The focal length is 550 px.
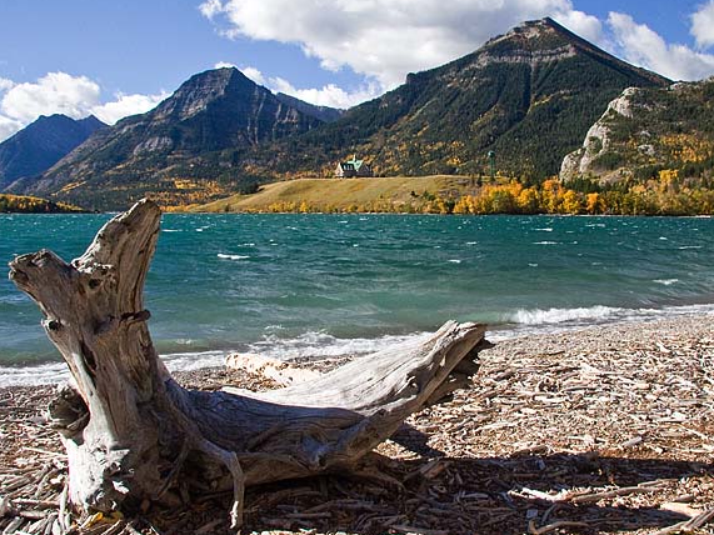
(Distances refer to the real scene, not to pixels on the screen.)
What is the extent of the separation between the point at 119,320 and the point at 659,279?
3382cm

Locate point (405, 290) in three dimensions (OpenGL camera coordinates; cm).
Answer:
(259, -122, -2852)

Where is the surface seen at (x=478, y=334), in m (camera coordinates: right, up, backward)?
(1.27, -0.70, -5.65)

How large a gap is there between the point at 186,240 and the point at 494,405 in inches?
2896

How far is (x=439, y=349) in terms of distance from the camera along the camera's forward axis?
5565mm

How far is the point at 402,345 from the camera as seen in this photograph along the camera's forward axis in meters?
5.96

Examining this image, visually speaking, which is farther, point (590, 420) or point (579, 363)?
point (579, 363)

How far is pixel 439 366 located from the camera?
5504mm

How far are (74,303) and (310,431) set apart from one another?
2296 mm

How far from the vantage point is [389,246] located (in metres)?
62.1

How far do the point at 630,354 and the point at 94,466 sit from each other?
9.95 metres

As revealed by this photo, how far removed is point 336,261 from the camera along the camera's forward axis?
151ft

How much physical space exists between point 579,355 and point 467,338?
6.41 metres

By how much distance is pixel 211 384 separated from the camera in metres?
11.4

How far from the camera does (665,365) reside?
9.78 metres

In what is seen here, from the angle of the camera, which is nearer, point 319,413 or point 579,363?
point 319,413

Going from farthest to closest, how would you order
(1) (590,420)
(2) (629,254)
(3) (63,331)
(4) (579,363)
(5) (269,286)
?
(2) (629,254), (5) (269,286), (4) (579,363), (1) (590,420), (3) (63,331)

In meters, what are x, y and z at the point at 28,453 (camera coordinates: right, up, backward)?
(-3.82, -2.17, -6.59)

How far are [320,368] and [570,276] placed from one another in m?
24.5

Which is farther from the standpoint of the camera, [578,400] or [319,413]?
[578,400]

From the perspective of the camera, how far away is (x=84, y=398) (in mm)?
4585

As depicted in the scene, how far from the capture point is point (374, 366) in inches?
228

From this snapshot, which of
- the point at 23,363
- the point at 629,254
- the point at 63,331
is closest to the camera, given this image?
the point at 63,331
